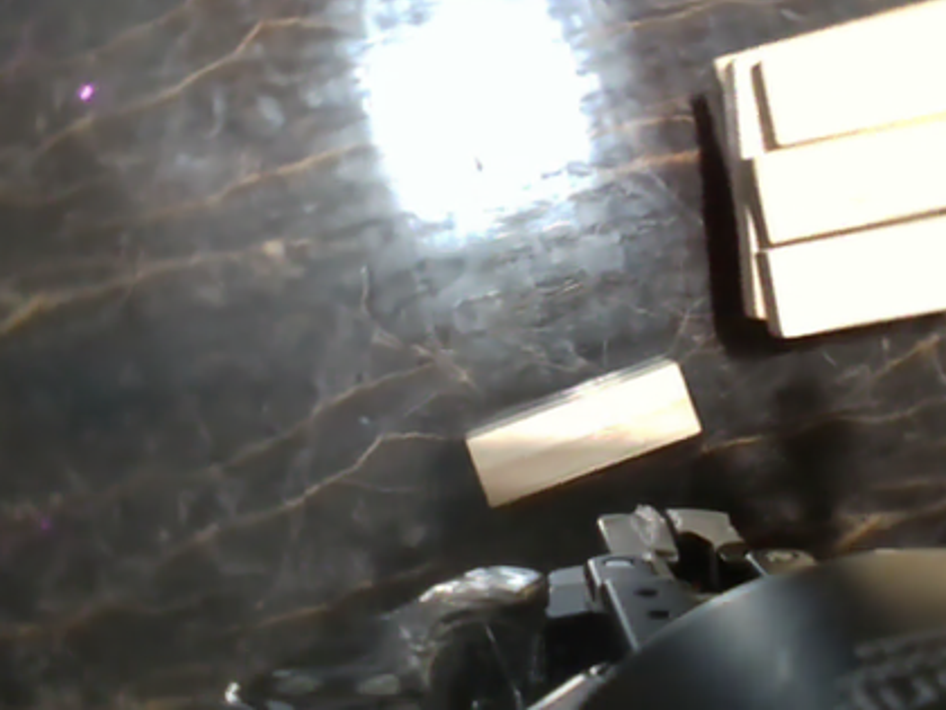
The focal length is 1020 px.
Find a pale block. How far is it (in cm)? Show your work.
Position in the image: (622, 415)
Edge pixels: (475, 468), (687, 392)
Span in pixels = sqrt((687 - 475)^2 + (468 - 392)^2) = 225 px
Real span ≈ 7.5 cm
Distance = focal length * real span / span in pixels = 1020 * 7.5 / 225 = 34.0 cm
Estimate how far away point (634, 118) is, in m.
0.350
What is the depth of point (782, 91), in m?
0.281
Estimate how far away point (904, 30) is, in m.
0.280
